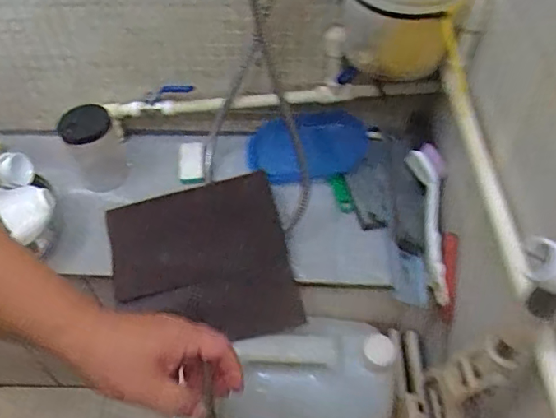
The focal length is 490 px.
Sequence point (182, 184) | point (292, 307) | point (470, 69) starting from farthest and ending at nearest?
point (182, 184) > point (292, 307) > point (470, 69)

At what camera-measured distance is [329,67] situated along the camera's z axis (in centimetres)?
75.6

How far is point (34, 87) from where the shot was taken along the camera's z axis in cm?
82.2

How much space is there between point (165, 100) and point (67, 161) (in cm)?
20.0

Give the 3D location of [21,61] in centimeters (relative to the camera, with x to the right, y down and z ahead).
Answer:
(-41.0, -23.6, 79.2)

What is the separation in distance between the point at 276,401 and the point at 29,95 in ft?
2.098

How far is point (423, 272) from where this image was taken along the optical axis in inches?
27.51

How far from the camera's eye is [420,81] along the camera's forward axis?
703 millimetres

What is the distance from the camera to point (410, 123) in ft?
2.719

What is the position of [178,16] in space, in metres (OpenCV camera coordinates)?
(-0.145, -0.280, 0.722)

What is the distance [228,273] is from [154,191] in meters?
0.191

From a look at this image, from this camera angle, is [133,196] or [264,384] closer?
[264,384]

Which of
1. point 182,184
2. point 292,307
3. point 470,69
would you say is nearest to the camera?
point 470,69

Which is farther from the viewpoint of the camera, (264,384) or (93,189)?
(93,189)

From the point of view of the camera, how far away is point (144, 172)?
838 mm

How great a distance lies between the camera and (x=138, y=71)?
795mm

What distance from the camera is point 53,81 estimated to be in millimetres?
816

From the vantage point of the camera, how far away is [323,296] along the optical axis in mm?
745

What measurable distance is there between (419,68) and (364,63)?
0.251ft

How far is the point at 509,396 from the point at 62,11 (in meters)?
0.771

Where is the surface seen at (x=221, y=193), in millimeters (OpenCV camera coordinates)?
(-88, -24, 771)

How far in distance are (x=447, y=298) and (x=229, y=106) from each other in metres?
0.453
